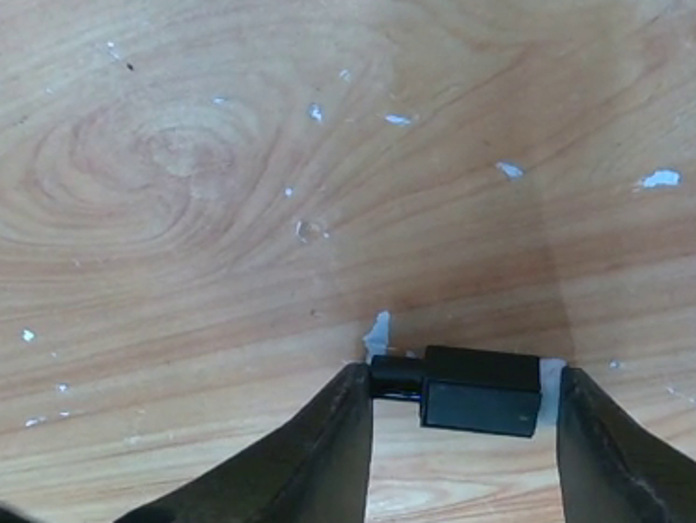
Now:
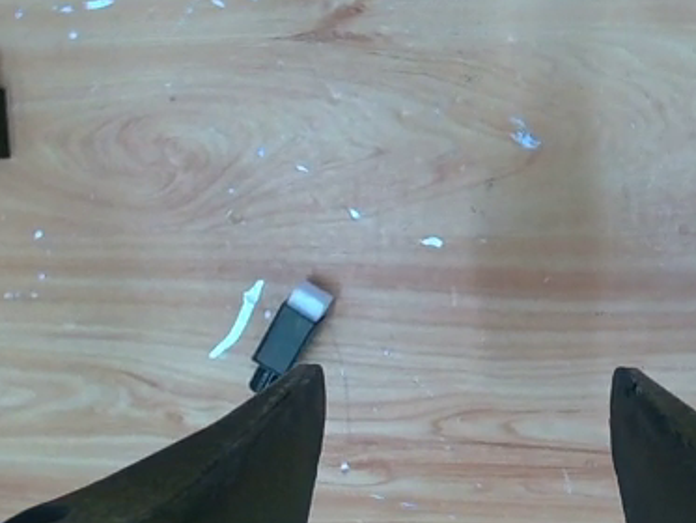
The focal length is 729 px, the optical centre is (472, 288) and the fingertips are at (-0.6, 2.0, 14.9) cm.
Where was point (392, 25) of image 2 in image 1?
out of view
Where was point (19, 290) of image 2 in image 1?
[42, 412]
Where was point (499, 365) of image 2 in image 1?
out of view
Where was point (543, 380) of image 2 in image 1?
out of view
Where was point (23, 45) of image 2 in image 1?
out of view
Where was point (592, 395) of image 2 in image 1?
out of view
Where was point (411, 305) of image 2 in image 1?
[640, 288]
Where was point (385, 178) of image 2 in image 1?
[552, 92]
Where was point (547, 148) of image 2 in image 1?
out of view
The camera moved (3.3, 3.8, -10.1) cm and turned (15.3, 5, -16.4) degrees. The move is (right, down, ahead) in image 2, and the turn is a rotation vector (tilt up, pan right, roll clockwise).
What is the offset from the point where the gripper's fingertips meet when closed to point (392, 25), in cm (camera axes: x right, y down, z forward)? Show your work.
In image 1: out of view, so can't triangulate
Depth ≈ 21.3 cm
Right of the camera = (x − centre x) × depth / focal length = (392 − 472) × 21.3 / 729 = -2.3 cm
Down from the camera = (y − centre y) × depth / focal length = (25 − 288) × 21.3 / 729 = -7.7 cm
From the fingertips = (right, down, depth) − fingertips = (-2.3, -7.7, 21.3) − (-0.6, 2.0, 14.9) = (-1.7, -9.7, 6.4) cm
Between the fingers? no
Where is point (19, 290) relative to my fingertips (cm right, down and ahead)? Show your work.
In image 1: (42, 412)
Lens distortion: small
With the camera's turn undone = (42, 412) rotated by (-15.3, -5, 16.4) degrees = (-130, 480)
Shift in y = 480 − 290 = 190 px
Pixels from centre = 480 − 288 = 192 px
Depth = (focal length × move down − pixels from centre × move ahead) / shift = (729 × 3.8 − 192 × (-10.1)) / 190 = (2770.2 − (-1939.2)) / 190 = 4709.4 / 190 = 24.8 cm
Right of the camera ≈ -15.6 cm
Down from the camera ≈ 0.1 cm
From the fingertips = (right, down, depth) − fingertips = (-15.6, 0.1, 24.8) − (-0.6, 2.0, 14.9) = (-15.0, -1.9, 9.9) cm
Between the fingers? no
